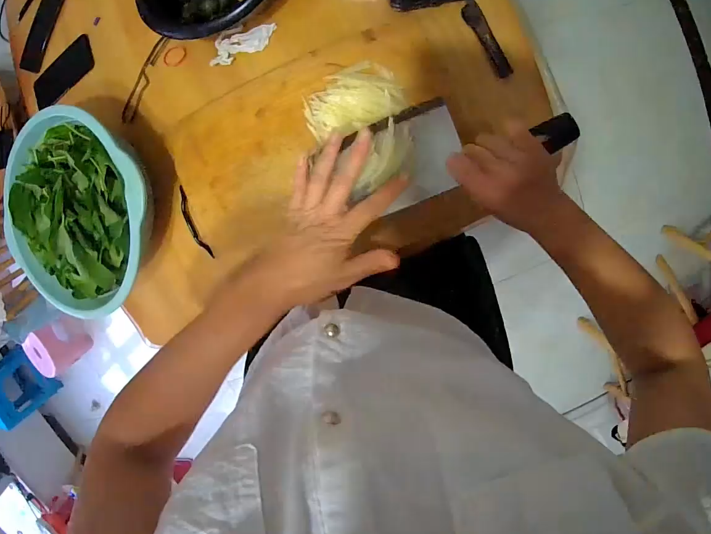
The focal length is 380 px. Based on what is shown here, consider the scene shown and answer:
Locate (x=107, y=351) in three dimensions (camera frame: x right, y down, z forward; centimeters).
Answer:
(-126.2, 43.1, 159.3)

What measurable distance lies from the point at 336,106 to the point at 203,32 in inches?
7.56

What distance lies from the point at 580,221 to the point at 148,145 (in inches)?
21.81

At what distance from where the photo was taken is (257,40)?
0.42 meters

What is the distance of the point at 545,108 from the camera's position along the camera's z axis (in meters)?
0.42

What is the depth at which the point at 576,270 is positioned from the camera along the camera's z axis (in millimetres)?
304

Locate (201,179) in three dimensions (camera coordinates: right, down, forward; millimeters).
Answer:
(-212, -118, 478)

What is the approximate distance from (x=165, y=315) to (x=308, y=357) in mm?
436

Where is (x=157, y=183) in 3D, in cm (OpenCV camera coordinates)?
(-29.1, -12.1, 49.2)

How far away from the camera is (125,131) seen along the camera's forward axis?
0.47 m

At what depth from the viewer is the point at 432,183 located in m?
0.34

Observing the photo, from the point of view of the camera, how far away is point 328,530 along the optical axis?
153mm

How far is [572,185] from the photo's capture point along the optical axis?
1.14 m

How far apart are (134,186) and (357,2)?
1.165ft

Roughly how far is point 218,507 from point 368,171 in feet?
1.04

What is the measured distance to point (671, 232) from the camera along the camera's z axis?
1150 millimetres

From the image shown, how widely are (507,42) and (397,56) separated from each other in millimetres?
148

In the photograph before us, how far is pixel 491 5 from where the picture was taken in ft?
1.24
